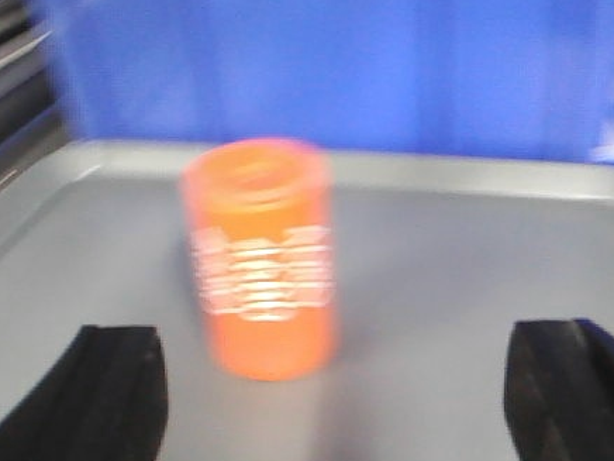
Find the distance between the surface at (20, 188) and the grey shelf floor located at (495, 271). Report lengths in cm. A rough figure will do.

26 cm

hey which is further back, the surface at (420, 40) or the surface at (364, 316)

The surface at (420, 40)

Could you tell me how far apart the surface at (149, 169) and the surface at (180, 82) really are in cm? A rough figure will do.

6 cm

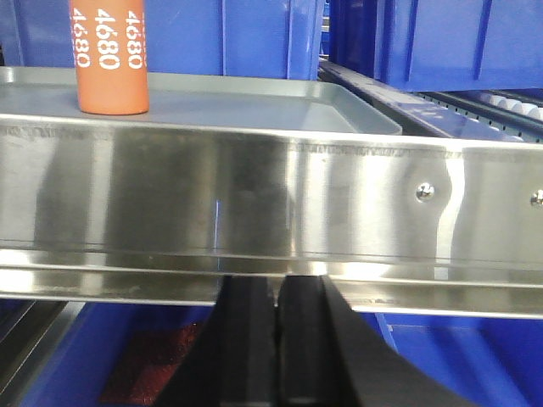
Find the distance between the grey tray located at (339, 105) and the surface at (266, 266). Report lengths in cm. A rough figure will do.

22 cm

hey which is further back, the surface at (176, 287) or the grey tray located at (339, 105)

The grey tray located at (339, 105)

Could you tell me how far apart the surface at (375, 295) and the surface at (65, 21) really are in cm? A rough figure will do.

39 cm

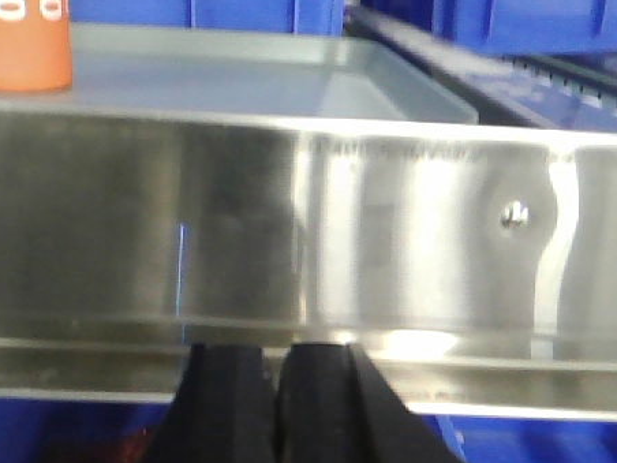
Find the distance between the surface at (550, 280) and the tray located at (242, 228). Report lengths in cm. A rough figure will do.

10 cm

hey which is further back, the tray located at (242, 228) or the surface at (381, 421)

The tray located at (242, 228)

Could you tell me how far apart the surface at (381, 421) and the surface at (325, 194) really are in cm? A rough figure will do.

12 cm

